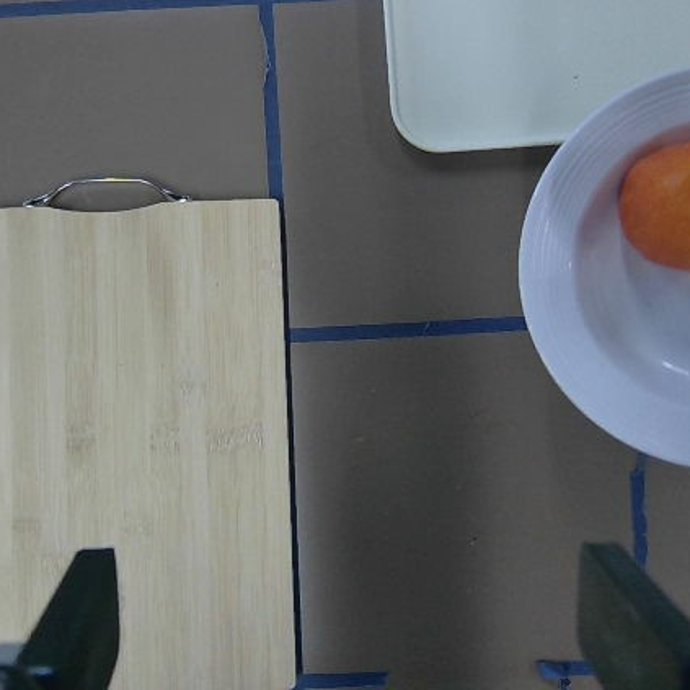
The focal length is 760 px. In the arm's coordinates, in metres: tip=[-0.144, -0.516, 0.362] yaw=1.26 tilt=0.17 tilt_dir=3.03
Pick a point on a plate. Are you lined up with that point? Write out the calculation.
Plate: pixel (674, 359)
Spot straight below the gripper: (316, 413)
Error right in the picture ≈ 0.232 m
Error up in the picture ≈ 0.034 m
Picture right, in the arm's axes = (cos(yaw), sin(yaw)) = (cos(1.26), sin(1.26)) = (0.306, 0.952)
Picture up, in the arm's axes = (-sin(yaw), cos(yaw)) = (-0.952, 0.306)
Move = error right * picture right + error up * picture up = 0.232 * (0.306, 0.952) + 0.034 * (-0.952, 0.306) = (0.039, 0.231) m
Target = tip + move = (-0.144, -0.516) + (0.039, 0.231) = (-0.105, -0.285) m
Distance to move = sqrt(0.039^2 + 0.231^2) = 0.234 m
Lined up (within 0.02 m)? 0.234 >= 0.02, so no
